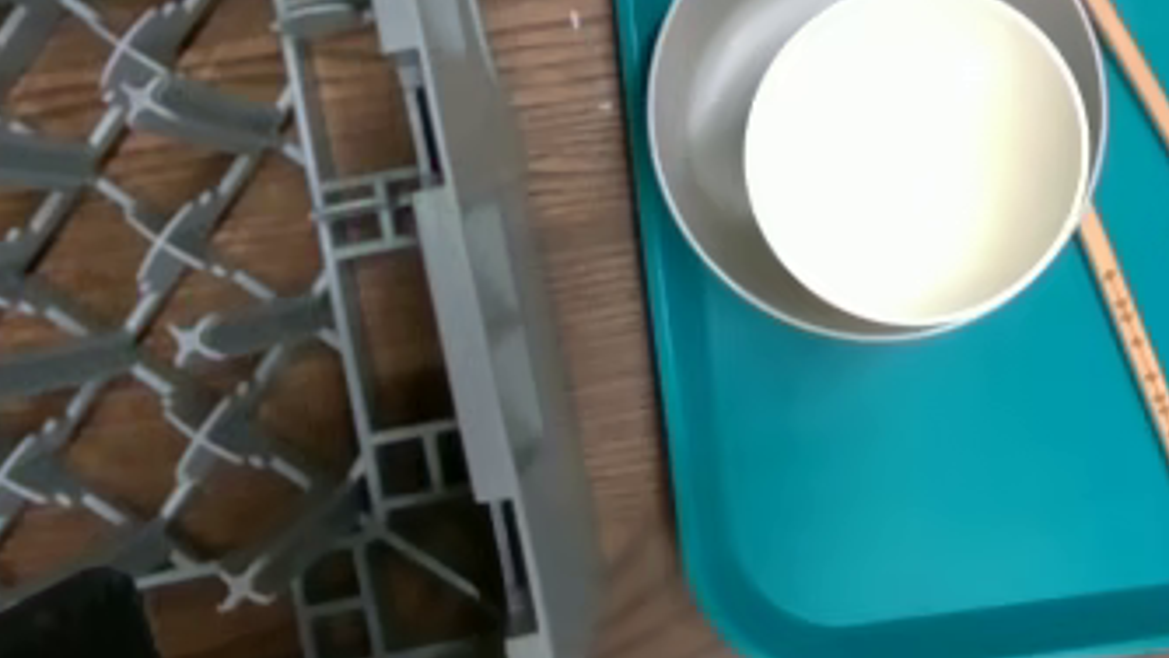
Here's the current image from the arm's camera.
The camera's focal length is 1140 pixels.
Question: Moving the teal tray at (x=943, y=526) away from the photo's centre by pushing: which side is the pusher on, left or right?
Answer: left

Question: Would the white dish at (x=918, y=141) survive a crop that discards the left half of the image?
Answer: yes

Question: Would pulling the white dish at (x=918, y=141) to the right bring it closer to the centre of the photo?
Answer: no

